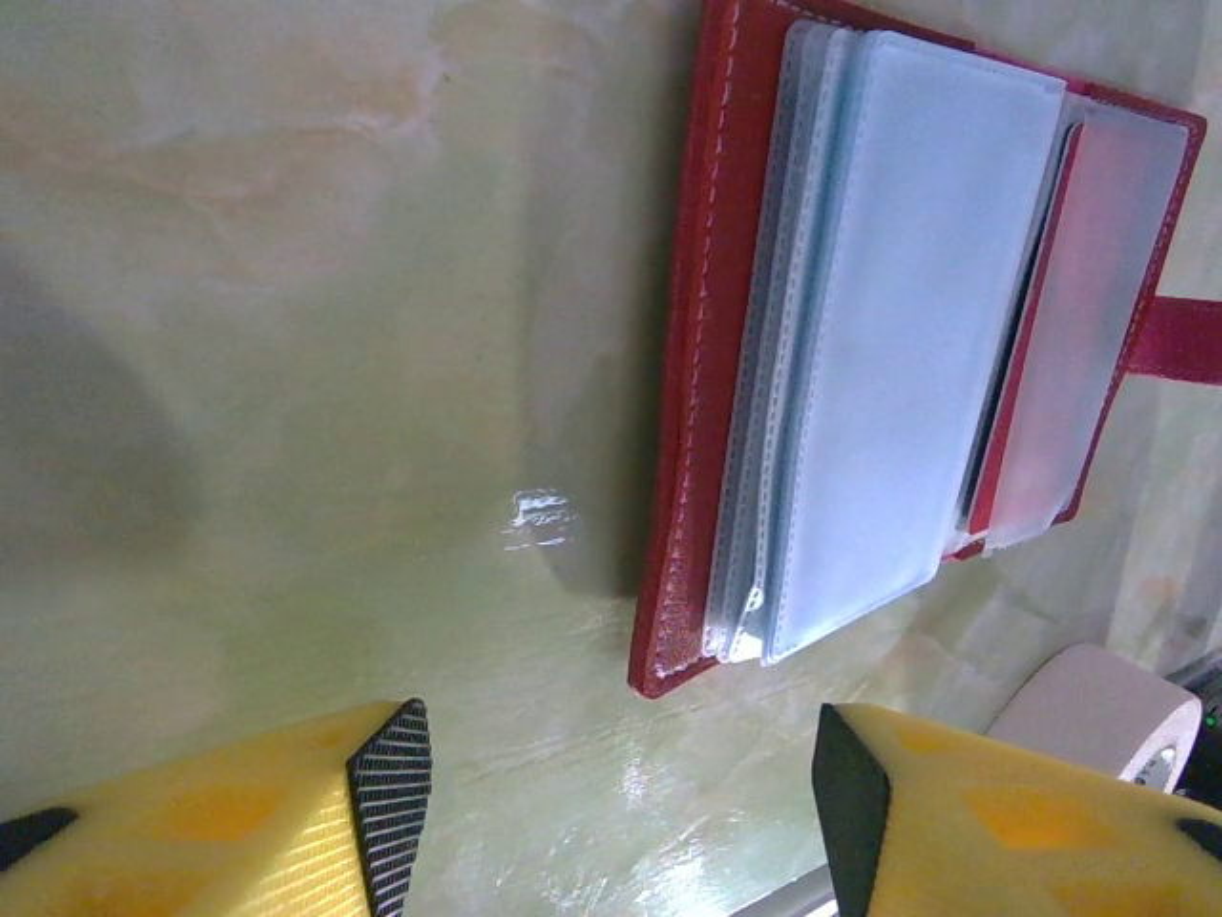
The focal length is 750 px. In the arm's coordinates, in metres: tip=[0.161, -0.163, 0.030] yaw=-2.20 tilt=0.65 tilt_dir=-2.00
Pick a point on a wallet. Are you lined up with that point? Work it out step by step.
Wallet: pixel (923, 237)
Where the gripper would land if lowered straight down: (533, 614)
Gap right in the picture ~ 0.061 m
Gap up in the picture ~ 0.052 m
Picture right, in the arm's axes = (cos(yaw), sin(yaw)) = (cos(-2.20), sin(-2.20)) = (-0.589, -0.808)
Picture up, in the arm's axes = (-sin(yaw), cos(yaw)) = (0.808, -0.589)
Move = gap right * picture right + gap up * picture up = 0.061 * (-0.589, -0.808) + 0.052 * (0.808, -0.589) = (0.006, -0.080) m
Goal = tip + move = (0.161, -0.163) + (0.006, -0.080) = (0.167, -0.243) m
Length of the move = sqrt(0.006**2 + (-0.080)**2) = 0.080 m
Lined up (within 0.02 m)? 0.080 >= 0.02, so no
